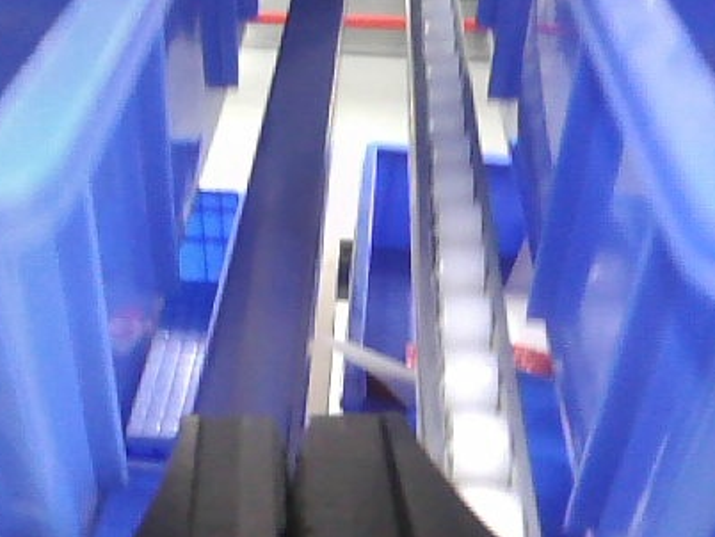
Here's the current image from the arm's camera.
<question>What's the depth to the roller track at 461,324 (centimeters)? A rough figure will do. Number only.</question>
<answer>41</answer>
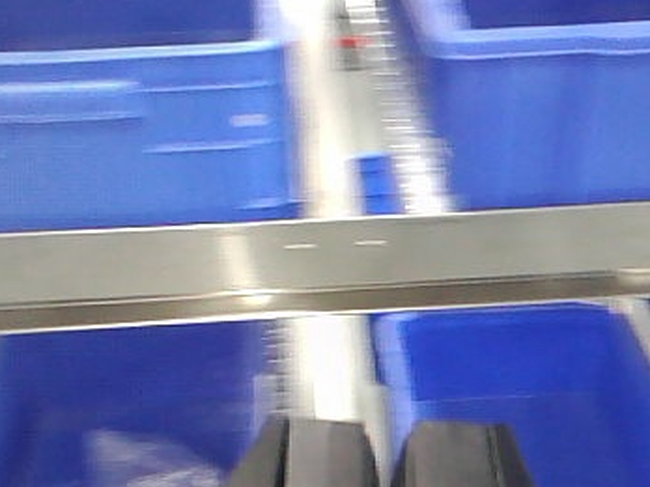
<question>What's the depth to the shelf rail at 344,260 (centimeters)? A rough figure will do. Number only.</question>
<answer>69</answer>
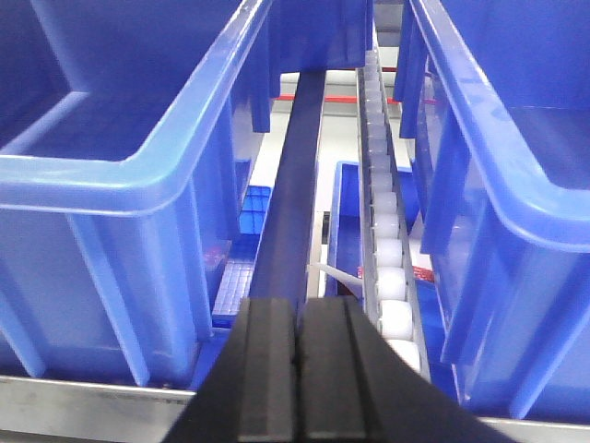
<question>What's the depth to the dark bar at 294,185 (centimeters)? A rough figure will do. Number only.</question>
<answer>43</answer>
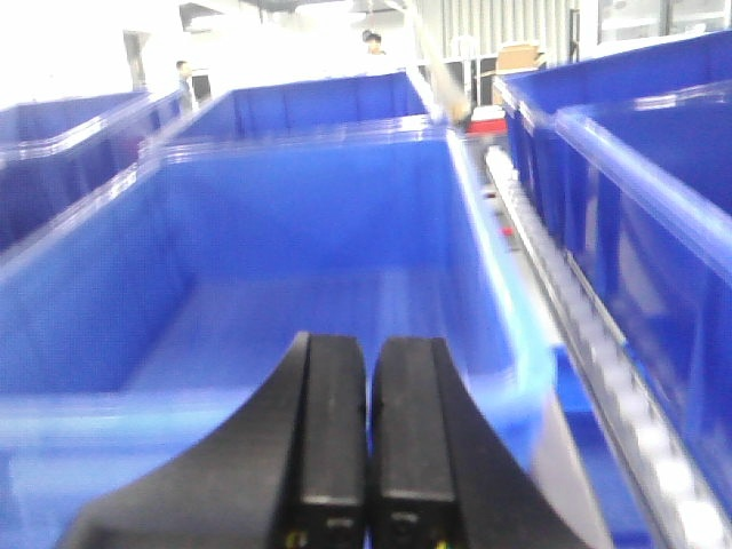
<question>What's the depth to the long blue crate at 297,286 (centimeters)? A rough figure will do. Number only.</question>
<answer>61</answer>
